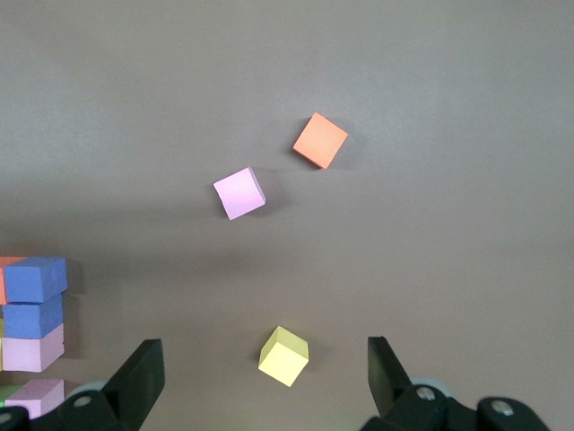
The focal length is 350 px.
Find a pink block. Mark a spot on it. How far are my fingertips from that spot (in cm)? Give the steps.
Where the fingertips would meet: pixel (266, 343), depth ≈ 16.4 cm
Pink block: pixel (239, 192), depth ≈ 52.3 cm
Forward = object depth − fingertip depth = 52.3 − 16.4 = 35.9 cm
Right of the fingertips ≈ -6.3 cm
Down from the fingertips ≈ -9.6 cm
Distance = √(forward² + right² + down²) = √(35.9² + (-6.3)² + (-9.6)²) = 37.7 cm
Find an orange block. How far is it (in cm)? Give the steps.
Position in the image: (319, 141)
Edge pixels: (308, 159), (331, 123)
Size in pixels = √((331 − 308)² + (159 − 123)²) = 43 px
Actual size ≈ 6.2 cm
Distance = focal length × actual size ÷ size in pixels = 350 × 6.2 ÷ 43 = 50.5 cm
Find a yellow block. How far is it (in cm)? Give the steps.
Position in the image: (283, 358)
Edge pixels: (272, 376), (296, 336)
Size in pixels = √((296 − 272)² + (376 − 336)²) = 47 px
Actual size ≈ 7.7 cm
Distance = focal length × actual size ÷ size in pixels = 350 × 7.7 ÷ 47 = 57.3 cm
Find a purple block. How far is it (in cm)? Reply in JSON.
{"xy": [40, 397], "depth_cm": 59.5}
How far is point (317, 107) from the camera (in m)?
0.562
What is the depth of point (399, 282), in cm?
61.1
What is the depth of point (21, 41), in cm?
54.7
